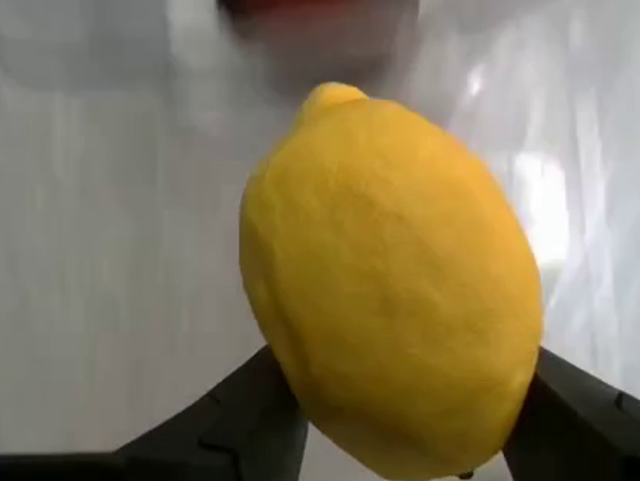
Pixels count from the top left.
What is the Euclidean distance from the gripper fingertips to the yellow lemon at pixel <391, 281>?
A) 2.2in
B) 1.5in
B

